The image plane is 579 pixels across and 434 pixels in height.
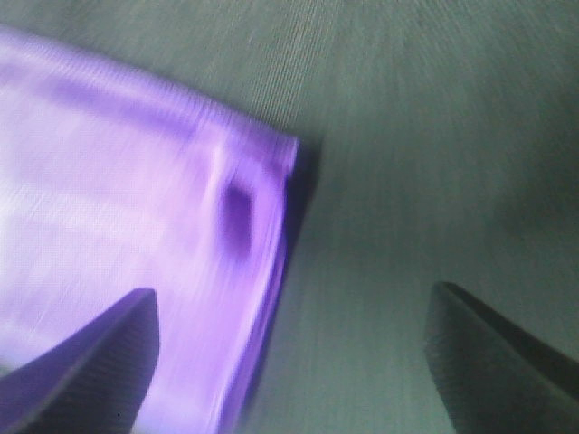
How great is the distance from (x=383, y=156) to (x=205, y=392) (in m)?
0.126

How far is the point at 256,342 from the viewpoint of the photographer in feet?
0.626

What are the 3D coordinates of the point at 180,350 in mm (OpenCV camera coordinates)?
(-47, 64, 195)

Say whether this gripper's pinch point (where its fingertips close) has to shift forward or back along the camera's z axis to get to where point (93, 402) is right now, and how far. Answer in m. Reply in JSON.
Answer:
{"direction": "back", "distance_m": 0.036}

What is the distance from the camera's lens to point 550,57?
0.151 m

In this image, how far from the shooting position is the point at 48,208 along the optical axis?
0.632ft

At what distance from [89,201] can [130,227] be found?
2.1 centimetres

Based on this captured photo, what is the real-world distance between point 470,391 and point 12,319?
0.621 feet

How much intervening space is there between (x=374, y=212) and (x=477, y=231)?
0.037m

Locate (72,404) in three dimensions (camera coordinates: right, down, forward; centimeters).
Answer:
(-3.6, 3.4, 7.6)

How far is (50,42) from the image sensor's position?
20.1 centimetres

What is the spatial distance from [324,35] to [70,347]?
13.4 centimetres

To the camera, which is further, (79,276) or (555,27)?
(79,276)

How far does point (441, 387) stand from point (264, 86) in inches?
4.81

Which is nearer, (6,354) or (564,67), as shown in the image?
(564,67)

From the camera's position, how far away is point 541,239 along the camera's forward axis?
158 millimetres

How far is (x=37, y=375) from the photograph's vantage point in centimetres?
7.7

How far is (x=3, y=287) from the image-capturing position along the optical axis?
197 mm

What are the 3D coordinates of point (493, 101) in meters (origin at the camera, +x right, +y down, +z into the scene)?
(0.070, -0.034, 0.157)

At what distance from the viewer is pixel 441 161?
0.164 m

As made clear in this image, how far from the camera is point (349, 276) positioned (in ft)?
0.586

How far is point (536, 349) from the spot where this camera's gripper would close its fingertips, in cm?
5.8

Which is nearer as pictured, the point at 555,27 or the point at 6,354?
the point at 555,27

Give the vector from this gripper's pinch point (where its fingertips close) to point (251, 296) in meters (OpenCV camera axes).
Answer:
(-0.016, 0.008, 0.066)

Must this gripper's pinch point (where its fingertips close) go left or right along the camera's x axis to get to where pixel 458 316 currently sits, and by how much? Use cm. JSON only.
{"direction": "right", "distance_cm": 3.7}
